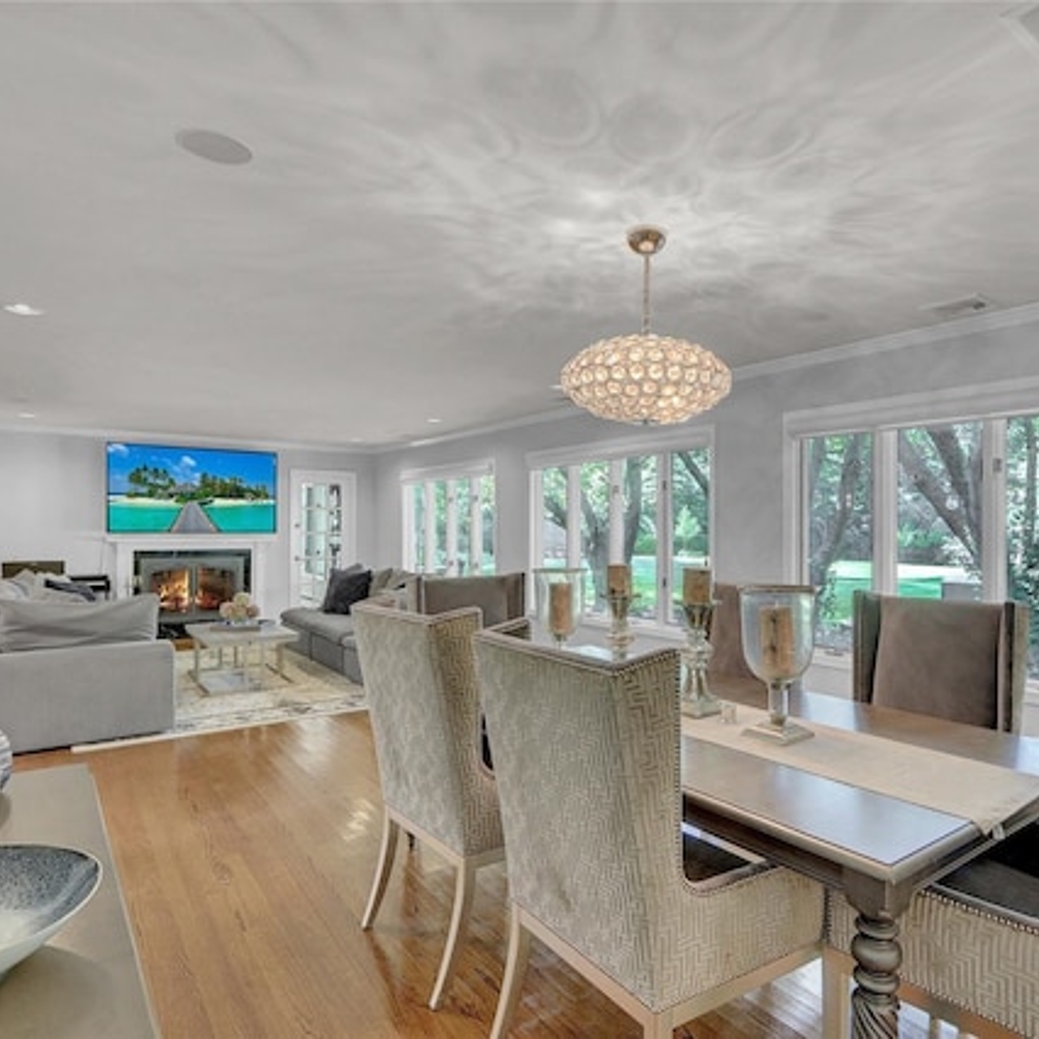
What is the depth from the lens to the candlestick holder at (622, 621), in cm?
257.2
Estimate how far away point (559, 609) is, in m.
2.49
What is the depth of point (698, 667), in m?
2.27
